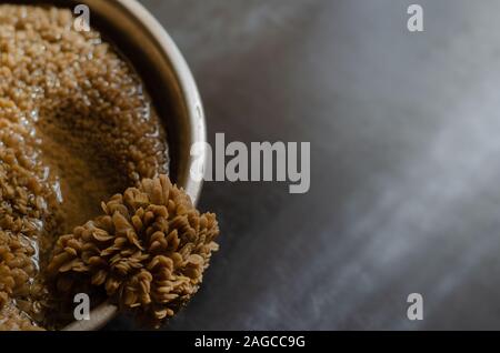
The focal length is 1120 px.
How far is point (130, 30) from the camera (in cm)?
69.4
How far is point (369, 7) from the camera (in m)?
0.86
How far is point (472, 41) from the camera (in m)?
0.85
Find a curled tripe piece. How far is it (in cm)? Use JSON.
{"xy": [140, 251], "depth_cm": 60.4}
